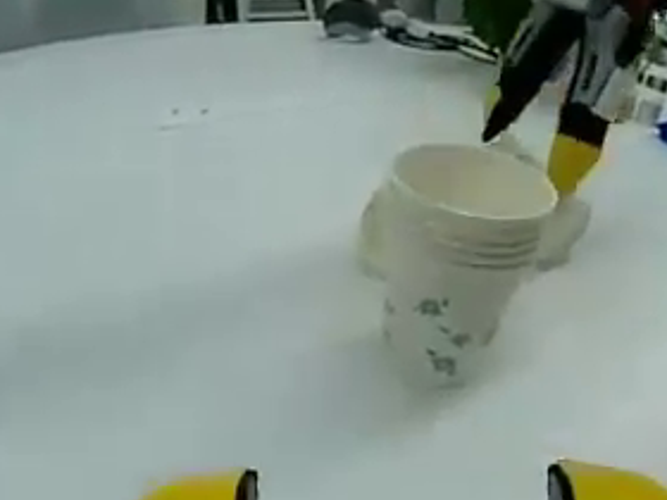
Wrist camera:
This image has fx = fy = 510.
the cup width, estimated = 6.2cm.
the cup max extent = 11.4cm.
